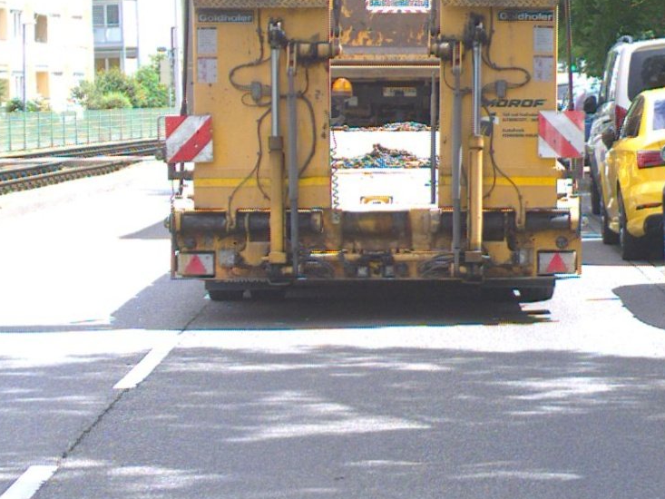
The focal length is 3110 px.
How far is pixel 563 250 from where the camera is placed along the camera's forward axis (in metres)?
18.8

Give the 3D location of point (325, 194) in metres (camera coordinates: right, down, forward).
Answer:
(-0.04, -0.33, 18.60)

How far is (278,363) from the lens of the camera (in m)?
16.6

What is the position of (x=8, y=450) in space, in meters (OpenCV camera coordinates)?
(-1.32, 0.82, 12.81)

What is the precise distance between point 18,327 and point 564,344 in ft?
11.6

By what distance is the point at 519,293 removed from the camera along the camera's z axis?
2020 centimetres

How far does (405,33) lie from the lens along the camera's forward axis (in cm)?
2966

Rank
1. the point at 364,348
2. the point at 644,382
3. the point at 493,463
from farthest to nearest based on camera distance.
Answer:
the point at 364,348, the point at 644,382, the point at 493,463

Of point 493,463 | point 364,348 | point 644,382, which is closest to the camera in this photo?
point 493,463

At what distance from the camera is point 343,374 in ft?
52.4

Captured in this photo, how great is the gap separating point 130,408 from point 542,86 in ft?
16.3

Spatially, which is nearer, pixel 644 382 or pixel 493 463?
pixel 493 463

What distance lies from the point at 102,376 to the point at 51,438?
111 inches

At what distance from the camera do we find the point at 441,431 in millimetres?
13417

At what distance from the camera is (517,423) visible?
536 inches

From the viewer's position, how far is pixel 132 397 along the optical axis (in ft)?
48.8

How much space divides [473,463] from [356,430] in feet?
4.09

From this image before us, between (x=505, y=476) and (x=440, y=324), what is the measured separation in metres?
7.23

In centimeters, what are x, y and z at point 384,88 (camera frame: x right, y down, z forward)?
(50, -156, 3022)

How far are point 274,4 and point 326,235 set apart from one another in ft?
4.71

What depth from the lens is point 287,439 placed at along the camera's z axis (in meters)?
13.2
